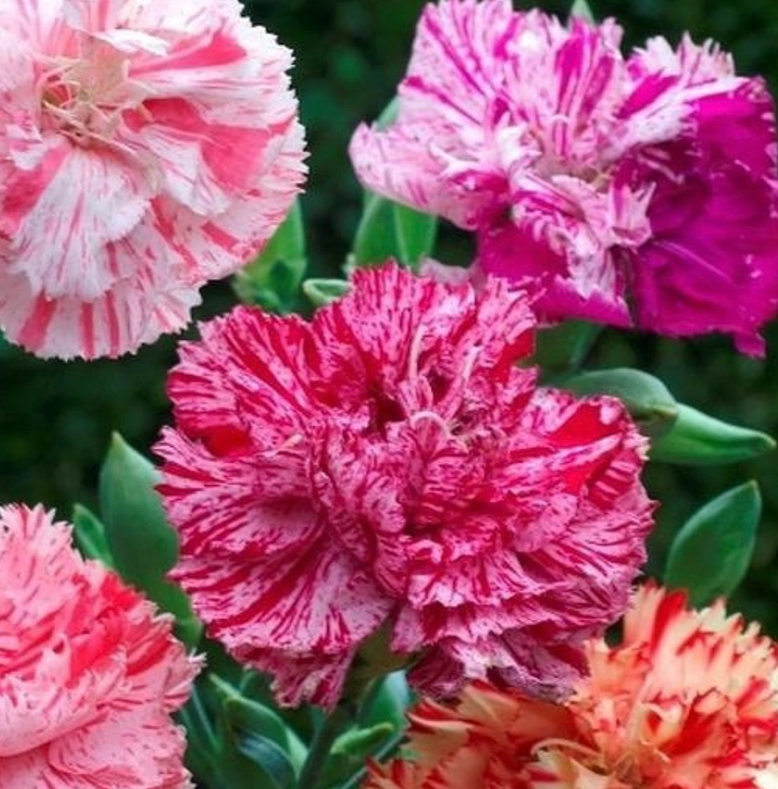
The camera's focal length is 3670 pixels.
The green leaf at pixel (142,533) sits 21 in from the camera.
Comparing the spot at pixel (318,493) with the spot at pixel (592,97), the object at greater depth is the spot at pixel (592,97).
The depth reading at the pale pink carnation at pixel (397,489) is 17 in.
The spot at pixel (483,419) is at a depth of 18 in.
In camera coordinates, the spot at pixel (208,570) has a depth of 17 in.
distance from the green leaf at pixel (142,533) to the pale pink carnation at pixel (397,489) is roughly 4 in
